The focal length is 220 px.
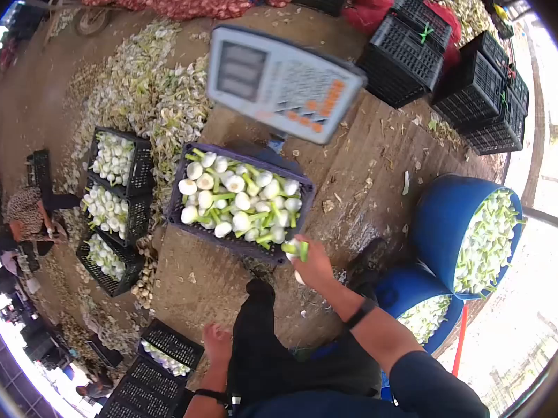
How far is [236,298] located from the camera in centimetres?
112.9

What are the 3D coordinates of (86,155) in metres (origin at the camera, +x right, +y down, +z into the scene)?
(-1.529, -0.423, 1.163)

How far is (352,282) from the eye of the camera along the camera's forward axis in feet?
3.190

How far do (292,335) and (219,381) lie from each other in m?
0.925

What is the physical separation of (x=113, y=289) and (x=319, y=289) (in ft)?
4.161

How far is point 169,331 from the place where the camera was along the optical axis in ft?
3.944

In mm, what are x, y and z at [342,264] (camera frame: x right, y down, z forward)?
(335, 293, 1076)

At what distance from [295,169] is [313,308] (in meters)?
0.786

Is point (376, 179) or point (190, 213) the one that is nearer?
point (190, 213)

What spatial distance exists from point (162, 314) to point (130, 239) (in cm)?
58.5

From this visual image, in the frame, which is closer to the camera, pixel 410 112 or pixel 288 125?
pixel 288 125

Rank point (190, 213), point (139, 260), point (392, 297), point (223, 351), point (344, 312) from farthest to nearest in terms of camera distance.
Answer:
point (139, 260)
point (392, 297)
point (190, 213)
point (223, 351)
point (344, 312)

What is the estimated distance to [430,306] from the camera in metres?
0.916

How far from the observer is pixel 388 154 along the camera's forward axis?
3.123 feet

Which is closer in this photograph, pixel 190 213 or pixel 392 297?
pixel 190 213

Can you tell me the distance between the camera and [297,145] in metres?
0.954

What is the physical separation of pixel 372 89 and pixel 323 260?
2.783 feet

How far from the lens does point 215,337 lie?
1.665ft

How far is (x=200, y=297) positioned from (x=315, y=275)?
95.3cm

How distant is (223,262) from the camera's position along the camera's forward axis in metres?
1.090

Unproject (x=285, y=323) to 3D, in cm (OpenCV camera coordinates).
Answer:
(4.4, 68.8, 116.6)

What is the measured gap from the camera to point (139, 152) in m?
0.878

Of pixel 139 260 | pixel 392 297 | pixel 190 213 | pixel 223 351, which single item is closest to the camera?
pixel 223 351
